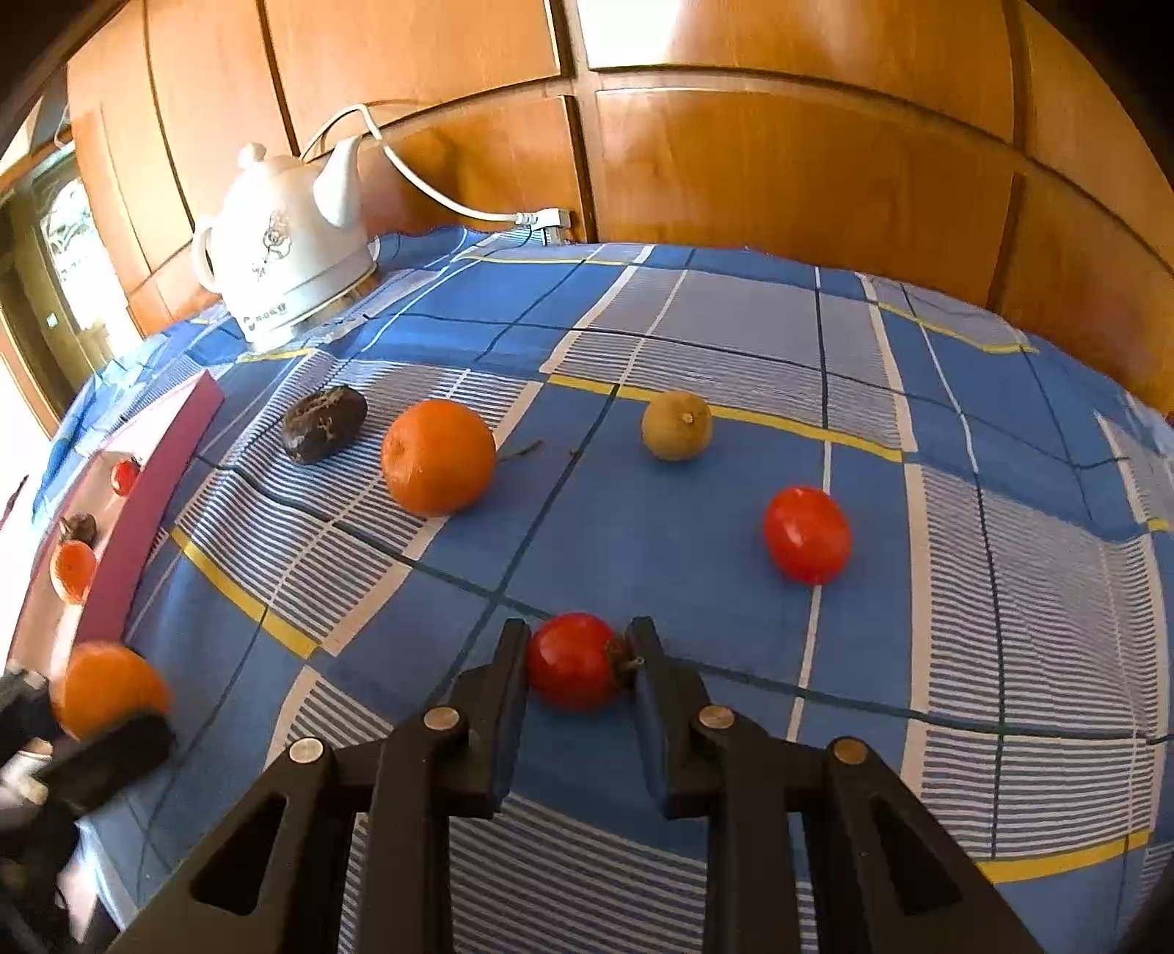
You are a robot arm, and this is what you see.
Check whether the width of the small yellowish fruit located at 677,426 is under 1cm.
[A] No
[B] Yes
A
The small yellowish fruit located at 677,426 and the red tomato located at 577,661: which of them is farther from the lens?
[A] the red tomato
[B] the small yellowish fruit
B
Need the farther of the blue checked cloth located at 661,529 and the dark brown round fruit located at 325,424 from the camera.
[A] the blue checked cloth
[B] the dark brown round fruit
B
